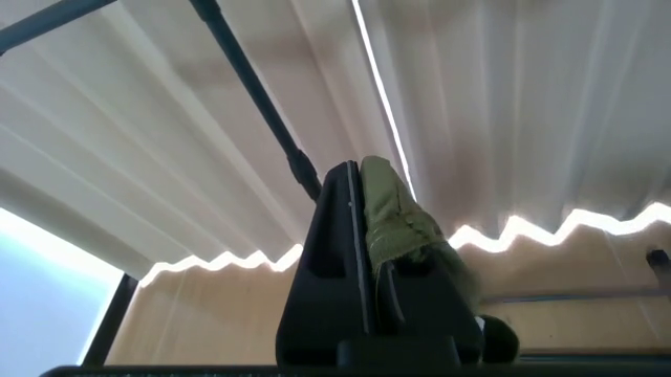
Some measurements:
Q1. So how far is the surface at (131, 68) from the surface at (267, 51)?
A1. About 268 mm

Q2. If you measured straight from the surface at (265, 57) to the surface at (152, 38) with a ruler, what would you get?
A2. About 197 mm

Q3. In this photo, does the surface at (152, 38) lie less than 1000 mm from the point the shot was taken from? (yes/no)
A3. Yes

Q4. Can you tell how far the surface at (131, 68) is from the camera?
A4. About 648 mm

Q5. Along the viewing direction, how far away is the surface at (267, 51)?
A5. About 628 mm

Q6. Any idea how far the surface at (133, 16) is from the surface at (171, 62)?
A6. About 92 mm

